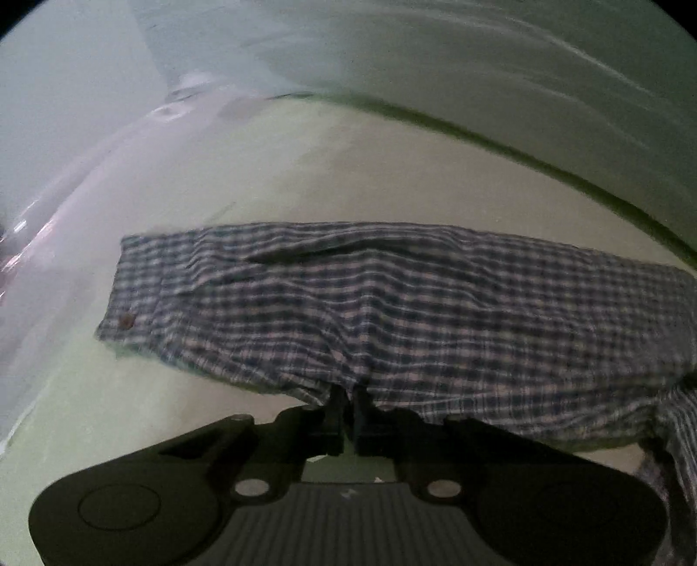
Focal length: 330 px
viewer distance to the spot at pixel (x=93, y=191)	327 mm
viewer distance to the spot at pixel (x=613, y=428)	132 mm
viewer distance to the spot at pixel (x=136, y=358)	194 mm
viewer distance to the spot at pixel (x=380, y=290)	177 mm
